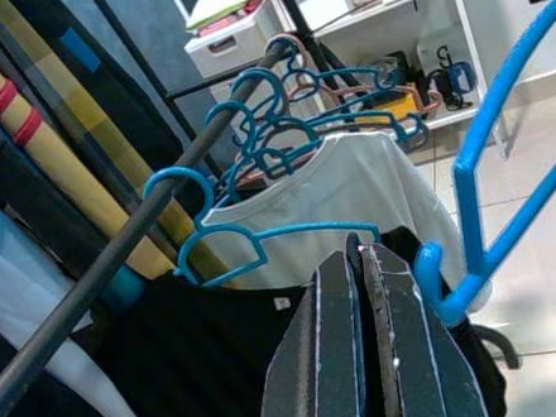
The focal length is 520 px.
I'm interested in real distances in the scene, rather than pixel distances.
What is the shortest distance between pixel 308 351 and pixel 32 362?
0.913 feet

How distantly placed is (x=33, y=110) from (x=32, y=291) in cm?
17.0

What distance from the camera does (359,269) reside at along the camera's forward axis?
9.6 centimetres

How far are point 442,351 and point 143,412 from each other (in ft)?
1.528

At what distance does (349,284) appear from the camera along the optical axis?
8.6cm

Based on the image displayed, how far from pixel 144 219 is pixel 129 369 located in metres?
0.151

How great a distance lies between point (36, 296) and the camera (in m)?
0.383

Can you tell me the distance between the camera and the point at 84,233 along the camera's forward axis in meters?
0.445

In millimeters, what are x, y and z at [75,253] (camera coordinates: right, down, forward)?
(-167, 37, 441)

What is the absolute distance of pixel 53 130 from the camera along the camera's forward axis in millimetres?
474

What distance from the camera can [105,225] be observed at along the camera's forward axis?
46.8cm

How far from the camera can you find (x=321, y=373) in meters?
0.070

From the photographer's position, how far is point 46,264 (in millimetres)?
435

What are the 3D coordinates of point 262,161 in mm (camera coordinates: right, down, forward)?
(-17, -54, 581)

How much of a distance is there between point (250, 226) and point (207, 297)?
0.310 feet

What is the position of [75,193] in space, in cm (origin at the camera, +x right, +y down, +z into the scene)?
(-17.6, -1.3, 46.4)

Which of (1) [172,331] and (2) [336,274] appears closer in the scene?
(2) [336,274]

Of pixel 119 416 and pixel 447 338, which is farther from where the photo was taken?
pixel 119 416

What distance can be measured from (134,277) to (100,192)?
0.084 meters

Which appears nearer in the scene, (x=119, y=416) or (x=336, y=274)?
(x=336, y=274)

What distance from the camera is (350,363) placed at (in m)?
0.071
